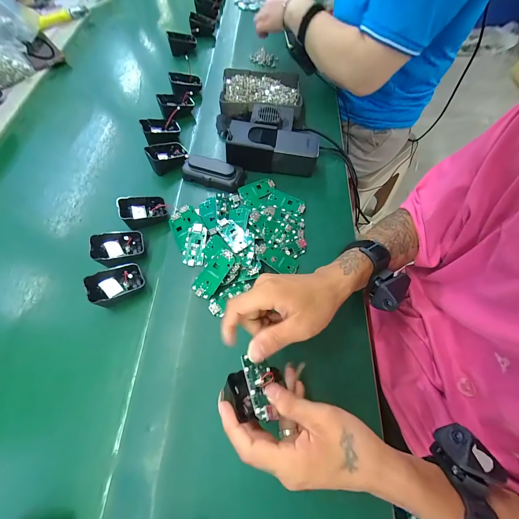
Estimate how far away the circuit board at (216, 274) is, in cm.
35.2
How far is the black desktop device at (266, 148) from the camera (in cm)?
44.6
